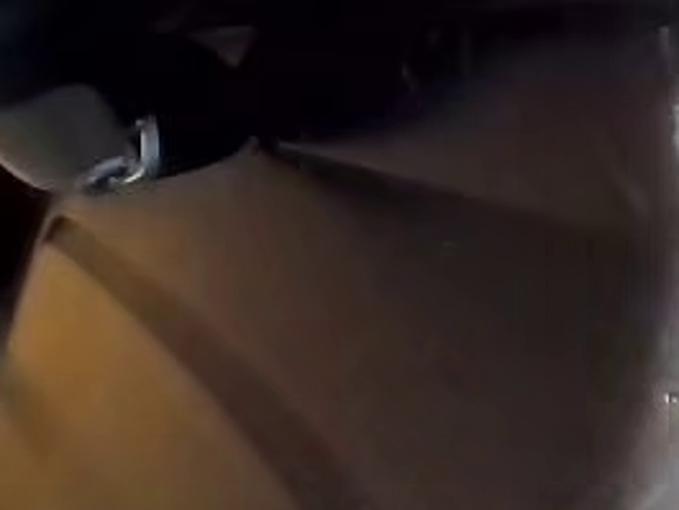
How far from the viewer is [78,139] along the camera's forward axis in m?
0.10

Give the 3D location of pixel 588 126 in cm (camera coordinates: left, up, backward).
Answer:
(-2.9, 1.5, -9.0)

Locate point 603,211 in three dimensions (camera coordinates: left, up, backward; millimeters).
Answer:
(-30, 5, -89)

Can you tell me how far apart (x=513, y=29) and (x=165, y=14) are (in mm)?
41

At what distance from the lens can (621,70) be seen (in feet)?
0.29

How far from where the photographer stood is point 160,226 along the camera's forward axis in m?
0.14

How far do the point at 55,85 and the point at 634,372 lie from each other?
0.07 m

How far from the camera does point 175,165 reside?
0.357 ft

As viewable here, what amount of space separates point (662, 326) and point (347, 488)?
4.5 cm

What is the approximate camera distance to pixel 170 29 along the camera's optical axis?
0.311 feet

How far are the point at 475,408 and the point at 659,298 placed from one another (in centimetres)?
2.5

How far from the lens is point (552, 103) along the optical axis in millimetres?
93

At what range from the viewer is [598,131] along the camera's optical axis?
0.294 ft

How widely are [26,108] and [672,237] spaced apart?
0.230 feet

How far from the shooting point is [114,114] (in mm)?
96

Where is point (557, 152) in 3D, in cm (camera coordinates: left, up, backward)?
(-2.6, 1.2, -9.3)

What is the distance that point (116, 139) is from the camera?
9.8cm
